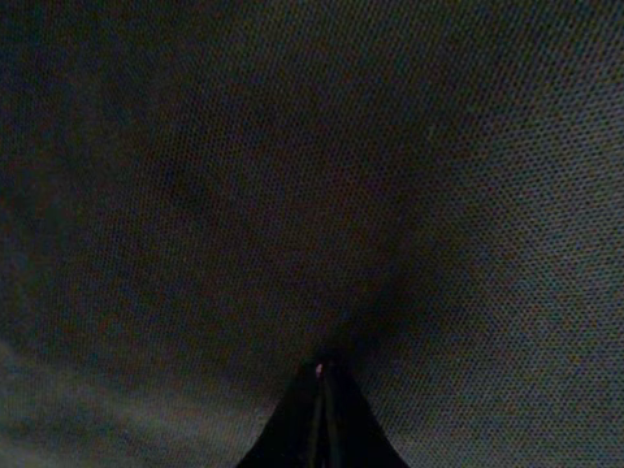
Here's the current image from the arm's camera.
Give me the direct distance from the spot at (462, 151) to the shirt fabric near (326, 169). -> ~2.5 cm.
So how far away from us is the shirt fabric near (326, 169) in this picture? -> ~8.3 cm.
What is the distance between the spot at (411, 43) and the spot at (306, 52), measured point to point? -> ~1.9 cm.
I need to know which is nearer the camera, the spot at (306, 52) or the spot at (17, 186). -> The spot at (306, 52).
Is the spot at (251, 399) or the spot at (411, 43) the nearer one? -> The spot at (411, 43).
